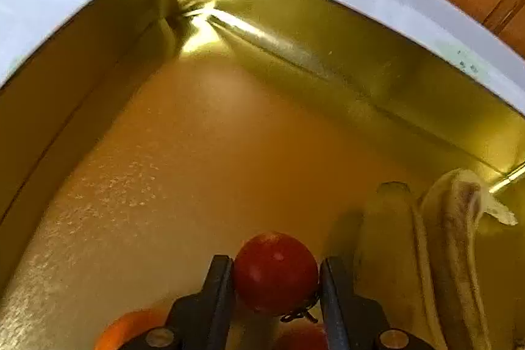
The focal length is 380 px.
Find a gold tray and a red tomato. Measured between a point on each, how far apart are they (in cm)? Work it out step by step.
Gold tray: at (210, 104), depth ≈ 19.3 cm
Red tomato: at (274, 275), depth ≈ 10.7 cm
Difference across the image ≈ 7.3 cm
Depth difference = 19.3 − 10.7 = 8.6 cm
Total distance = √(difference across the image² + depth difference²) = √(7.3² + 8.6²) = 11.3 cm
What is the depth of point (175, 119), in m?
0.183
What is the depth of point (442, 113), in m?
0.218
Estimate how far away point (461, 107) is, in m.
0.209
